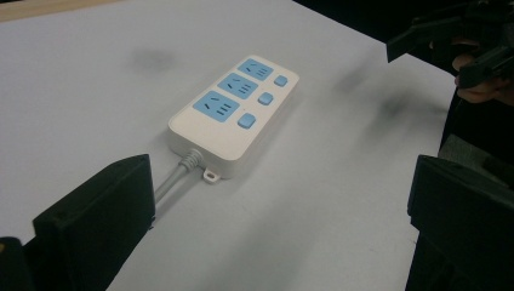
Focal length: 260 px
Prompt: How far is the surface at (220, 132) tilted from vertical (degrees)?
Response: 90 degrees.

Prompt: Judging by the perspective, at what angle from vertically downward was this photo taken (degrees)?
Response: 43 degrees.

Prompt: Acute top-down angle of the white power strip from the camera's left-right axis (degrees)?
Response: 63 degrees.

